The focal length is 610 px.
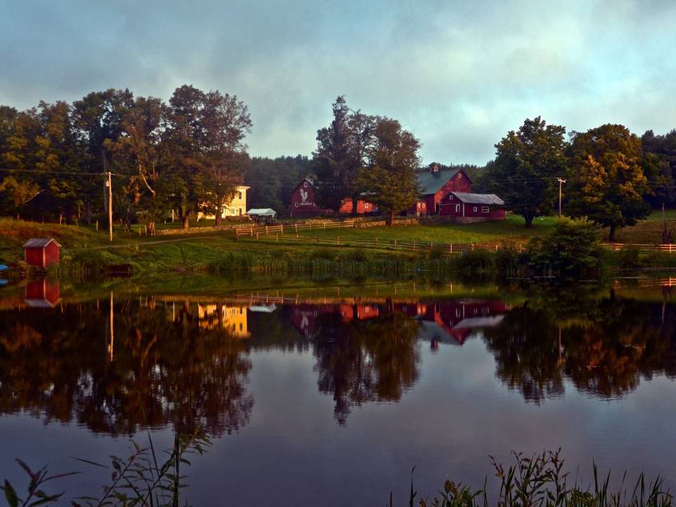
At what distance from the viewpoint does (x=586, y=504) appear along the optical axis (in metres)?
5.50

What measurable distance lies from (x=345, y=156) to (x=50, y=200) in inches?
1354

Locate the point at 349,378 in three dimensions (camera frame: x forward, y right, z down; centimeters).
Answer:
(1452, 27, 299)

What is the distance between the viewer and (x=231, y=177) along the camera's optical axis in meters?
64.7

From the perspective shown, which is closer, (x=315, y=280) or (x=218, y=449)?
(x=218, y=449)

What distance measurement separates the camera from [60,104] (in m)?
68.5

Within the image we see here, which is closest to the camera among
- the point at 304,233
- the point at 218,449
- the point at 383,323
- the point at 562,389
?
the point at 218,449

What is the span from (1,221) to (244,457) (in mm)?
50758

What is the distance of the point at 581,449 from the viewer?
9.70 meters

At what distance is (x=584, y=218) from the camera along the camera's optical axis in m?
45.9

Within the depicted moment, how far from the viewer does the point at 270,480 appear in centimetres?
852

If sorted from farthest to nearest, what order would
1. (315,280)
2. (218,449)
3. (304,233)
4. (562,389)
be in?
1. (304,233)
2. (315,280)
3. (562,389)
4. (218,449)

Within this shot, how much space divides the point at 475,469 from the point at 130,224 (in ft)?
197

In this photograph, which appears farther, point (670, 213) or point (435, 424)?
point (670, 213)

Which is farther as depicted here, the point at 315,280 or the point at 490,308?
the point at 315,280

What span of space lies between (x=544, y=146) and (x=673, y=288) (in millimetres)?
39622

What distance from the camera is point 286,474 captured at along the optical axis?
8705 mm

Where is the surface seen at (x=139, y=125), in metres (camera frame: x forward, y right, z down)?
(61.64, -20.21, -13.05)

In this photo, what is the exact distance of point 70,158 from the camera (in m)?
65.4

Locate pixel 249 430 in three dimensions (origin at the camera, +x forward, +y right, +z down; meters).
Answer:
(10.67, -1.56, 3.12)

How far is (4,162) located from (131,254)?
25644mm

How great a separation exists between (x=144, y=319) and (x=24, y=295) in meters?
11.7

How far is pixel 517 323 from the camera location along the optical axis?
22432 millimetres
